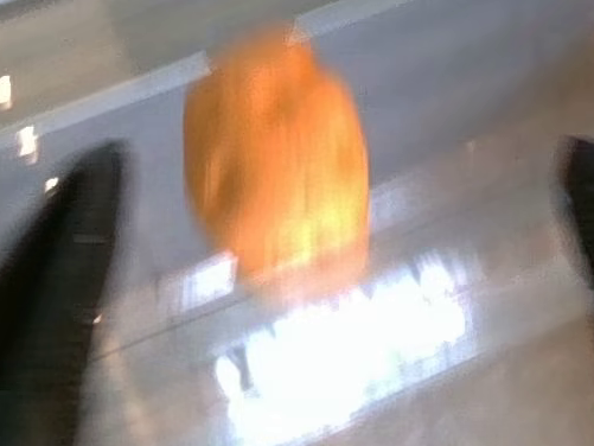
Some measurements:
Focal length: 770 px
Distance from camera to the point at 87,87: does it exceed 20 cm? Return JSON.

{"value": true}

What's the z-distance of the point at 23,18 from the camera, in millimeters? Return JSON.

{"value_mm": 369}

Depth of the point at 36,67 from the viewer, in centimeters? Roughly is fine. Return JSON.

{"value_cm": 37}

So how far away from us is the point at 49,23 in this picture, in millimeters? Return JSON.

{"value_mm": 370}

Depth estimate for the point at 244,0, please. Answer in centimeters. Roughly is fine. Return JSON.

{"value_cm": 38}

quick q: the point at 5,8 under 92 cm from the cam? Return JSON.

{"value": true}

